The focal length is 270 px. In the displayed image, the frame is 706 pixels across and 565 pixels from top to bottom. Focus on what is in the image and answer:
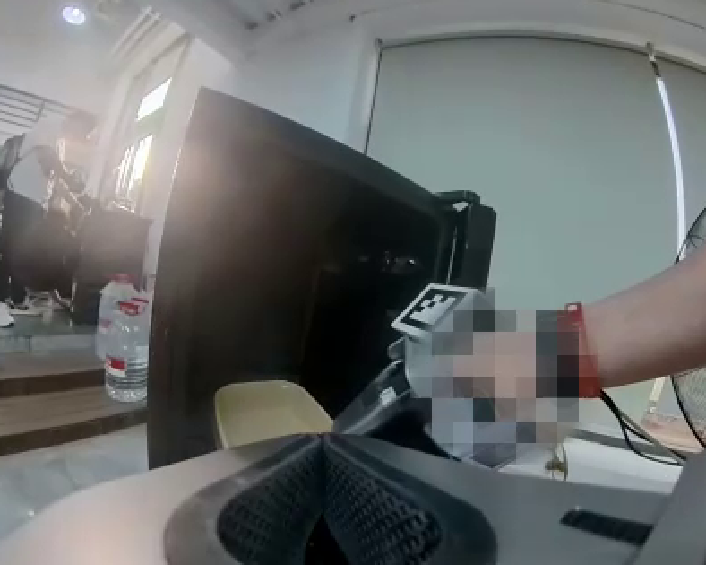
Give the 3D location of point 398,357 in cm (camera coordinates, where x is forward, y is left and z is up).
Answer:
(24.3, -4.3, -6.9)

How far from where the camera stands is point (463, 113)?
4.993ft

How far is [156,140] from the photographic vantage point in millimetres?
2661

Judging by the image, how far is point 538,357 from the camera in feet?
0.56

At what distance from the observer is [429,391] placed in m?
0.20

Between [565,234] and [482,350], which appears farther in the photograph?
[565,234]

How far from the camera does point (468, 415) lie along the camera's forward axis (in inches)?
7.28

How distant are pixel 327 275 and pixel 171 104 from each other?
3708 millimetres

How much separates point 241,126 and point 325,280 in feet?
1.34

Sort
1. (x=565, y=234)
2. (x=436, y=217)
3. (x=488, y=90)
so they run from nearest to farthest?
(x=436, y=217) < (x=565, y=234) < (x=488, y=90)

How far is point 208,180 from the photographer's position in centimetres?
22.3

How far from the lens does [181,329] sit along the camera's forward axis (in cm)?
20.3

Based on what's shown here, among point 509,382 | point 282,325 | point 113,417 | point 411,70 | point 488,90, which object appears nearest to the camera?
point 509,382

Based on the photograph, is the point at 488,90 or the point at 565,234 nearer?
the point at 565,234

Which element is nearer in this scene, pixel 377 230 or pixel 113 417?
pixel 377 230

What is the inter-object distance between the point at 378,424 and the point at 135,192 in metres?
3.76

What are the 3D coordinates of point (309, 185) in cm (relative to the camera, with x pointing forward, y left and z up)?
(33.2, 5.4, 12.3)

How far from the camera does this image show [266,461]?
0.256ft

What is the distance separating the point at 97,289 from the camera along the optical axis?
163.6cm

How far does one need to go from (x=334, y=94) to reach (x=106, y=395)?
7.573ft

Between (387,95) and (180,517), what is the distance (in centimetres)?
221.1

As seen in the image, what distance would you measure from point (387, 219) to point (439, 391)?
287mm

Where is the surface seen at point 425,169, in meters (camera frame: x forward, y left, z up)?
(1.597, -0.445, 0.685)
